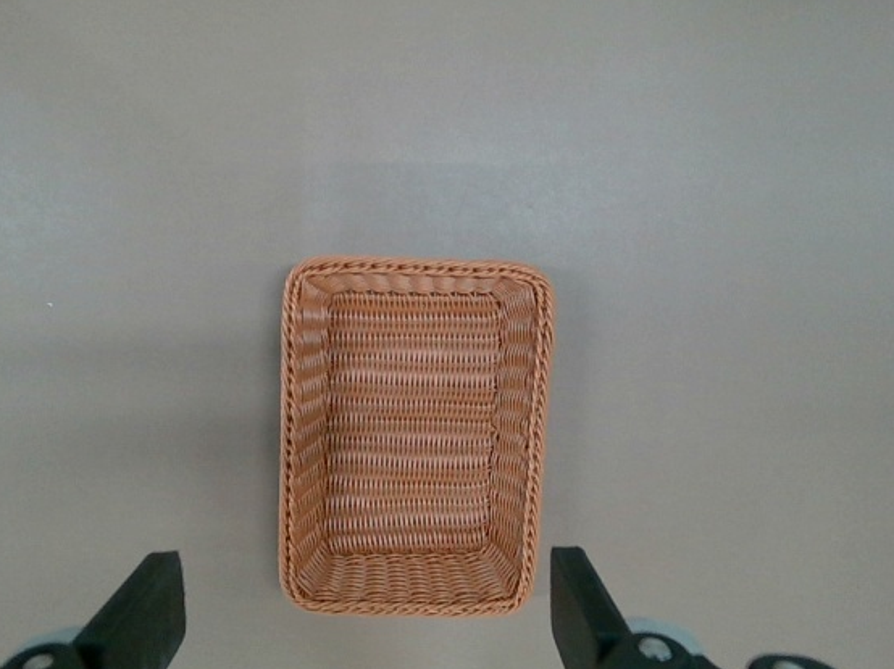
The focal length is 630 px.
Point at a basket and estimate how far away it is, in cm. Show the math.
Location: (417, 358)
Edges: (412, 613), (419, 260)
Size in the image = sqrt((419 - 412)^2 + (613 - 260)^2) = 353 px
True size: about 33.7 cm
Depth = focal length * true size / size in the image = 630 * 33.7 / 353 = 60.1 cm
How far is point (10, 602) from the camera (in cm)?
65.2
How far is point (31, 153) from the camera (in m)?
0.60
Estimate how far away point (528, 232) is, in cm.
61.4
